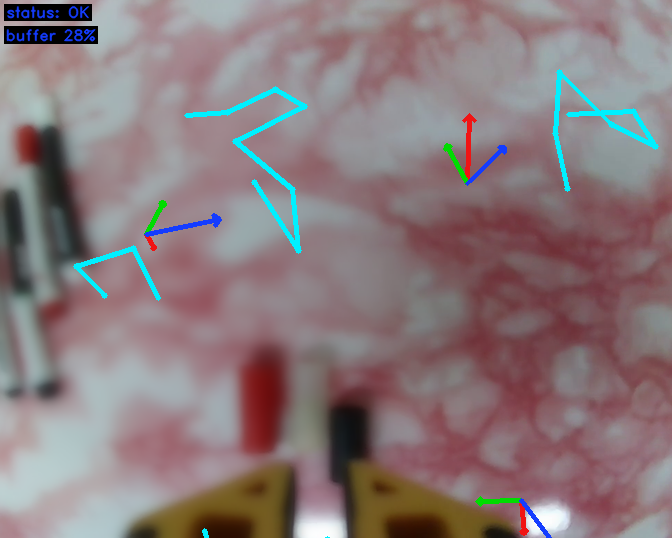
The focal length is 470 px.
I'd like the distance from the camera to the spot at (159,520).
About 0.06m.
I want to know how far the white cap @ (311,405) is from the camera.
It's 0.18m away.
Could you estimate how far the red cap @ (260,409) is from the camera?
The camera is 0.18m from the red cap @ (260,409).
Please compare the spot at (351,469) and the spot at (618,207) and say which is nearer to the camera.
It looks like the spot at (351,469) is nearer.
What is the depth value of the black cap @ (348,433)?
I'd estimate 0.17m.
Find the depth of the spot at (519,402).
0.17m from the camera.
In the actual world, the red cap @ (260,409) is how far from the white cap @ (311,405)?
I get 0.02m.
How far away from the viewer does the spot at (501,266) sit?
Looks like 0.18m.
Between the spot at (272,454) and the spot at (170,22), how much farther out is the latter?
That's about 0.05m.
